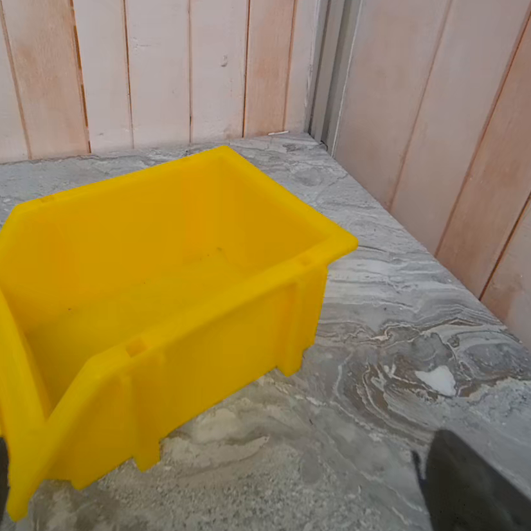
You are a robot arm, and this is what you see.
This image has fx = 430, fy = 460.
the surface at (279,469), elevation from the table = 0.0 in
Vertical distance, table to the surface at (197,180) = 2.6 in
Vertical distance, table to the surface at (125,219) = 2.1 in
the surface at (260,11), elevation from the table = 4.7 in
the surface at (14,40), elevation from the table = 3.9 in
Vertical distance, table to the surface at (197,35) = 3.9 in
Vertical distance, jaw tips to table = 4.6 in
